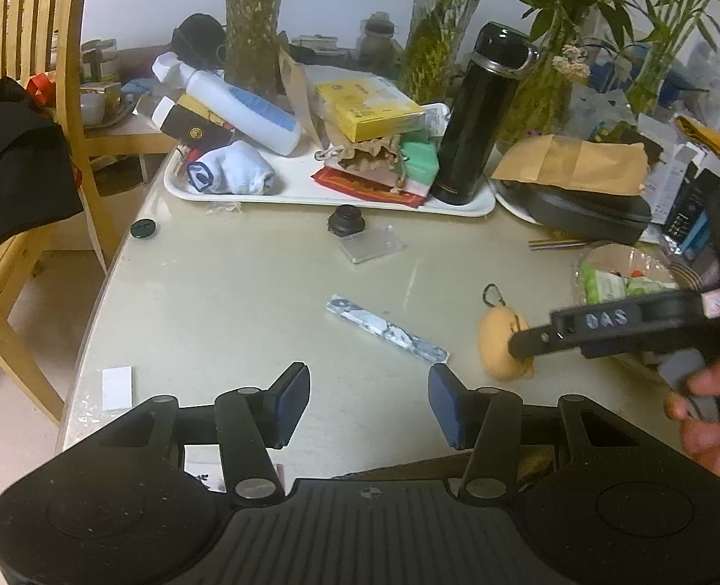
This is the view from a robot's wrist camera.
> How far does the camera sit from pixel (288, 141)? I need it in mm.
around 475 mm
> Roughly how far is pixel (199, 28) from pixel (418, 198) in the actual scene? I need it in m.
around 0.613 m
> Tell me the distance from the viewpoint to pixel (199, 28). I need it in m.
around 0.623 m
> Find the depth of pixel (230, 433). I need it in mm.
around 81 mm
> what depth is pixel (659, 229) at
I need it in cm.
around 56.1 cm
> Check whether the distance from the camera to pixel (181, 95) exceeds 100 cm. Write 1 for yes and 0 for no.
0
